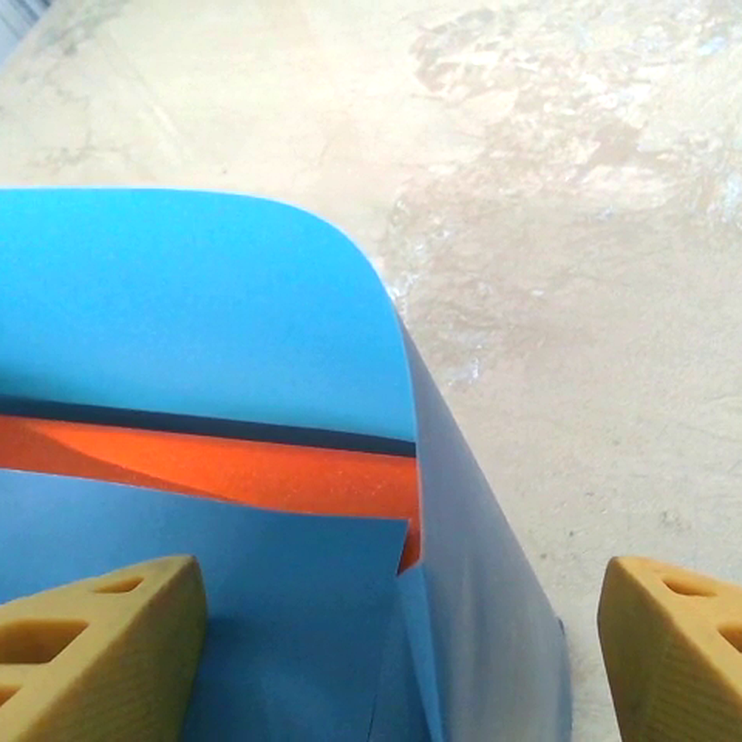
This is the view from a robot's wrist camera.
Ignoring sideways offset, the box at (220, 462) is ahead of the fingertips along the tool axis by 0.9 inches.
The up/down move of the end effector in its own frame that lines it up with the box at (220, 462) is 0.3 inches up.
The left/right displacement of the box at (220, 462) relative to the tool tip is 1.3 inches left.
